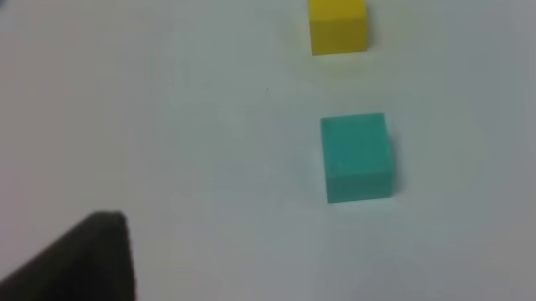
Looking at the image, how far left or right of the fingertips is the teal cube at column 355, row 156?
right by 23 mm
How far ahead of the fingertips, along the gripper's axis, is the teal cube at column 355, row 156?
roughly 204 mm
How far should you strafe to line up with the yellow cube at column 337, row 15?
right by 18 mm
